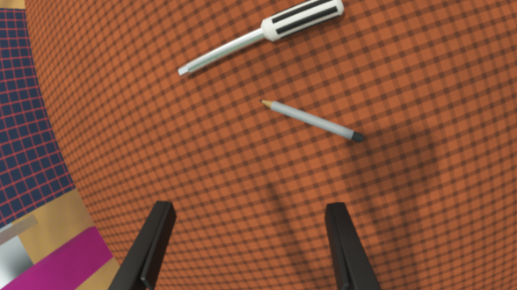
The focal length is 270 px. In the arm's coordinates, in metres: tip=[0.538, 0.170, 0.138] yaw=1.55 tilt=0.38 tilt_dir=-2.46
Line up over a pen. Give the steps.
Pen: at (314, 120)
Where the gripper would land: (297, 137)
Offset right in the picture: about 0.015 m
Offset up in the picture: about 0.016 m
Picture right, in the arm's axes = (cos(yaw), sin(yaw)) = (cos(1.55), sin(1.55)) = (0.021, 1.000)
Picture up, in the arm's axes = (-sin(yaw), cos(yaw)) = (-1.000, 0.021)
Move = offset right * picture right + offset up * picture up = 0.015 * (0.021, 1.000) + 0.016 * (-1.000, 0.021) = (-0.016, 0.015) m
Goal = tip + move = (0.538, 0.170) + (-0.016, 0.015) = (0.522, 0.185) m
Distance to move = sqrt((-0.016)^2 + 0.015^2) = 0.022 m
Lined up already (within 0.02 m)? 0.022 >= 0.02, so no
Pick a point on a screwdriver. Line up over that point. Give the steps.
Screwdriver: at (275, 28)
Where the gripper would land: (297, 137)
Offset right in the picture: about -0.014 m
Offset up in the picture: about 0.086 m
Picture right, in the arm's axes = (cos(yaw), sin(yaw)) = (cos(1.55), sin(1.55)) = (0.021, 1.000)
Picture up, in the arm's axes = (-sin(yaw), cos(yaw)) = (-1.000, 0.021)
Move = offset right * picture right + offset up * picture up = -0.014 * (0.021, 1.000) + 0.086 * (-1.000, 0.021) = (-0.086, -0.012) m
Goal = tip + move = (0.538, 0.170) + (-0.086, -0.012) = (0.452, 0.158) m
Distance to move = sqrt((-0.086)^2 + (-0.012)^2) = 0.087 m
Lined up already (within 0.02 m)? 0.087 >= 0.02, so no
